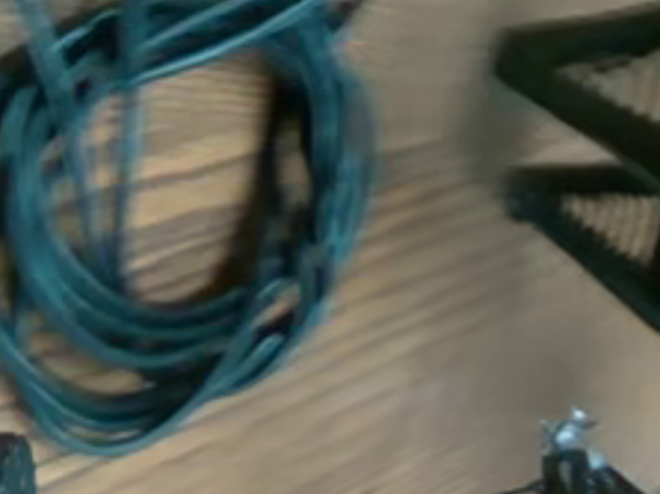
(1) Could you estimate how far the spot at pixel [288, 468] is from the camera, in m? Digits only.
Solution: 0.303
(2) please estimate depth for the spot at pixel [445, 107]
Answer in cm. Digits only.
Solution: 36.6
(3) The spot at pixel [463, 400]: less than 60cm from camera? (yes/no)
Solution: Yes
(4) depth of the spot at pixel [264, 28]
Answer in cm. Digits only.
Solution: 25.5
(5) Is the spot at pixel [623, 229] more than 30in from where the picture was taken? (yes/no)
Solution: No
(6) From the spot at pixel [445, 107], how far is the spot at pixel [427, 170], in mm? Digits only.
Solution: 27
